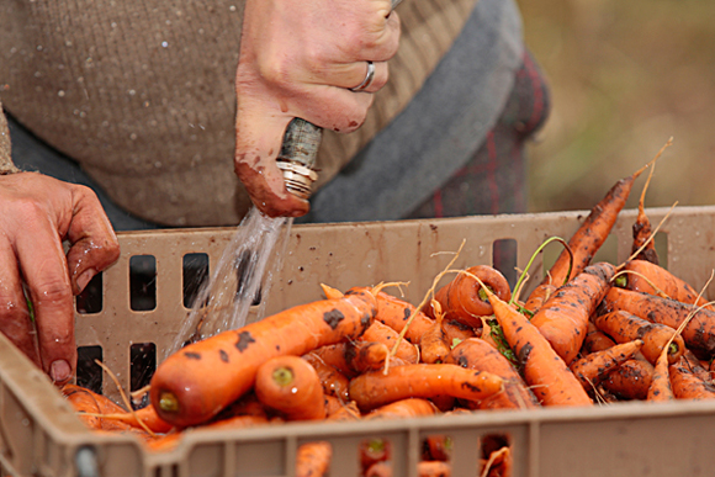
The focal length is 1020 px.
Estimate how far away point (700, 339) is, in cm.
78.4
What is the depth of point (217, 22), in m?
0.934
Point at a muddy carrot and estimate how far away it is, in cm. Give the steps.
Pixel: (247, 350)
Edges: (153, 402), (372, 296)
Size in pixels = √((372 - 153)² + (402 - 296)²) = 243 px
Real size ≈ 15.0 cm
Distance from the camera = focal length · real size / size in pixels = 1020 · 15.0 / 243 = 63.0 cm
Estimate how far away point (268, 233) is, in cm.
79.6
